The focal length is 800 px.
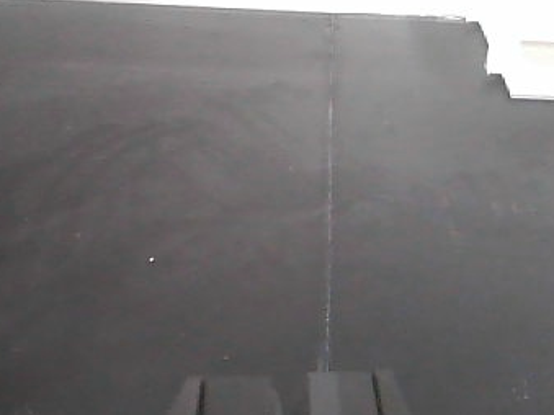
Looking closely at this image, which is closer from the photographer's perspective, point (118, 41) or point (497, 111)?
point (497, 111)

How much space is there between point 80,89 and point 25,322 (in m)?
0.28

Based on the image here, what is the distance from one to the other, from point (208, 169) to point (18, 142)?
0.13 meters

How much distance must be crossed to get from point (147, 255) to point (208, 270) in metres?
0.04

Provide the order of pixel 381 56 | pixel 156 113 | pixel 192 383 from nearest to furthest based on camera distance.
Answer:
1. pixel 192 383
2. pixel 156 113
3. pixel 381 56

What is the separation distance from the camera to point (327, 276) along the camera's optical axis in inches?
15.91

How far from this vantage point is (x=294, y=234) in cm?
43.8

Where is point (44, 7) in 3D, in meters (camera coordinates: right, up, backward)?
(-0.221, 0.191, -0.780)

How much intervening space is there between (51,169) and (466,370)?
28.3 centimetres

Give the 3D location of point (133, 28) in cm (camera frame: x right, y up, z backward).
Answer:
(-12.9, 16.1, -73.3)

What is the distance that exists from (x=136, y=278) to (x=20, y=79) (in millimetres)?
288

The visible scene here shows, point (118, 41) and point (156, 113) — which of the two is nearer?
point (156, 113)

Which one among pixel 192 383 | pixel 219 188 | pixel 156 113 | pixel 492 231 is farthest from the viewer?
pixel 156 113

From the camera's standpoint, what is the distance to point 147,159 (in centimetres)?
51.1

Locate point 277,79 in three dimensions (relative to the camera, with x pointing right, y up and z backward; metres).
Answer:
(0.000, 0.100, -0.633)

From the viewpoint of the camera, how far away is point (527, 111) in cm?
58.8

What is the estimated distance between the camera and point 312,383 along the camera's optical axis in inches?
4.15

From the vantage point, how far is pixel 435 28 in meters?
0.75

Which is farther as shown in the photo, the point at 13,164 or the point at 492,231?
the point at 13,164

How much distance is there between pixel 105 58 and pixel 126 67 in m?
0.03

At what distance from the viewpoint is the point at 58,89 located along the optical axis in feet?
1.99

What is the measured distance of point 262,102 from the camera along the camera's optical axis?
1.948 ft

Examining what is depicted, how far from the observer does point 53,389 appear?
0.33 m
